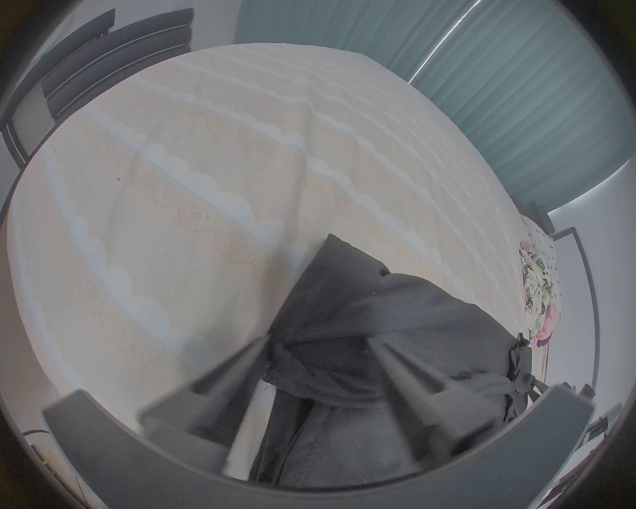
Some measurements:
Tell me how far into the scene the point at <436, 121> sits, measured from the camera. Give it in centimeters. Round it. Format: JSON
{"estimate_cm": 42}
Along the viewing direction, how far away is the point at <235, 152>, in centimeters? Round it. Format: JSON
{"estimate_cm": 11}
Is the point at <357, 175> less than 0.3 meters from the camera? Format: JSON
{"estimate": true}
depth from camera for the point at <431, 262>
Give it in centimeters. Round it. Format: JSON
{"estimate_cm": 15}
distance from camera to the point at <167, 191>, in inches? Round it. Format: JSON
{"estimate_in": 3}
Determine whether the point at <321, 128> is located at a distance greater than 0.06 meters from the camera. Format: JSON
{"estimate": true}
